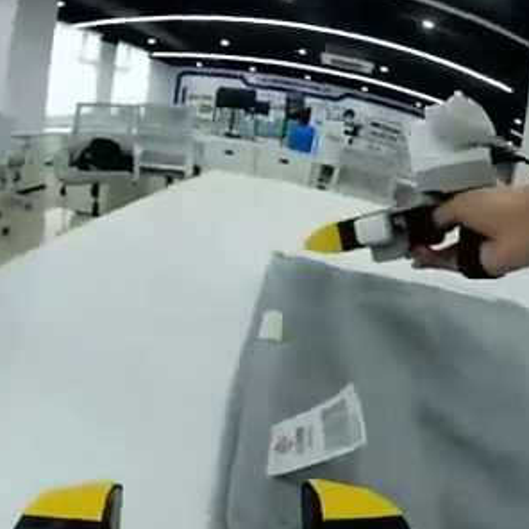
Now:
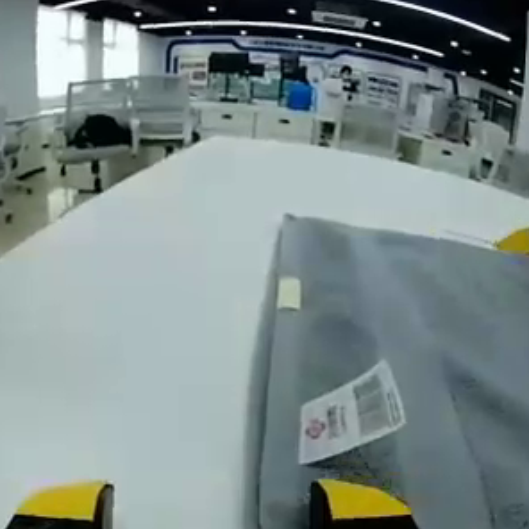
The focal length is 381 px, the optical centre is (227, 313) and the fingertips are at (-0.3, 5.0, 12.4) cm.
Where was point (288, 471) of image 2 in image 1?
[257, 482]
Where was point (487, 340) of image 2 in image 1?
[452, 375]
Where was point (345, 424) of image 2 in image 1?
[312, 442]
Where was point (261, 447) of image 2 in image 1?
[233, 460]
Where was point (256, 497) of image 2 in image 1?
[225, 503]
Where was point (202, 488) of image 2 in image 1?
[177, 492]
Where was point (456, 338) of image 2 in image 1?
[422, 372]
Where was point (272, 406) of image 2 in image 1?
[246, 424]
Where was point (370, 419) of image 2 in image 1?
[334, 438]
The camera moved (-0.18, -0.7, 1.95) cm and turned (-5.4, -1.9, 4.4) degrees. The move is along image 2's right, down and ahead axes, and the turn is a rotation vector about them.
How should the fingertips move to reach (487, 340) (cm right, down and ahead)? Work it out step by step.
Match in image 1: (452, 375)
Lens distortion: too large to triangulate
Depth by eye ≈ 22.9 cm
Right of the camera ≈ 18.9 cm
Down from the camera ≈ 2.0 cm
Offset = (right, down, depth) - fingertips = (18.9, 2.0, 22.9) - (-0.3, 5.0, 12.4) = (19.2, -3.0, 10.5) cm
Between the fingers? no
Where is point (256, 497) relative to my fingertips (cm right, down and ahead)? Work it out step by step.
Match in image 1: (225, 503)
Lens distortion: significant, but it mostly cancels in the depth
Without the rotation = (225, 503) rotated by (5.4, 1.9, -4.4) degrees = (250, 459)
Shift in y = 459 - 497 = -38 px
Pixels from centre = 459 - 313 = 146 px
Depth = (focal length · move down - pixels from centre · move ahead) / shift = (381 · (-0.7) - 146 · 1.95) / (-38) = (-266.7 - 284.7) / (-38) = -551.4 / (-38) = 14.5 cm
Right of the camera ≈ 1.2 cm
Down from the camera ≈ 7.7 cm
Offset = (right, down, depth) - fingertips = (1.2, 7.7, 14.5) - (-0.3, 5.0, 12.4) = (1.5, 2.7, 2.1) cm
Between the fingers? no
